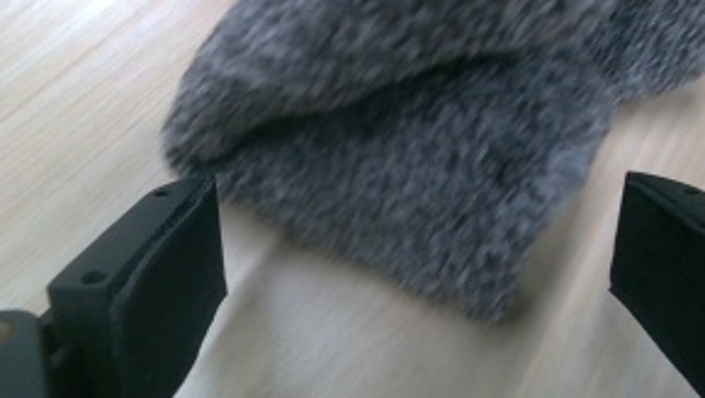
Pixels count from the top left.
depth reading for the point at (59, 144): 133 mm
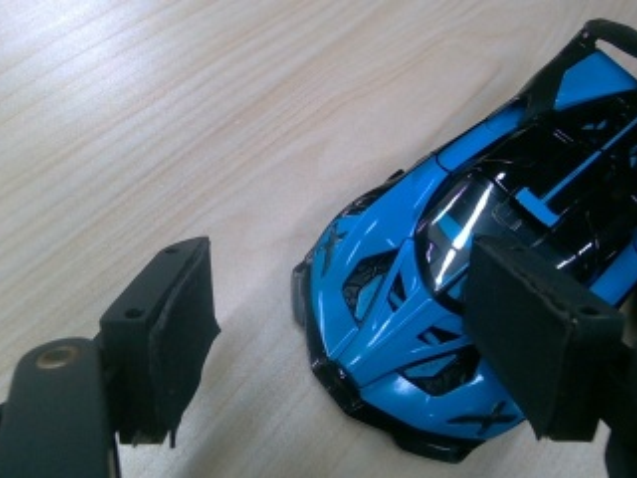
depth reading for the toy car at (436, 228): 116 mm
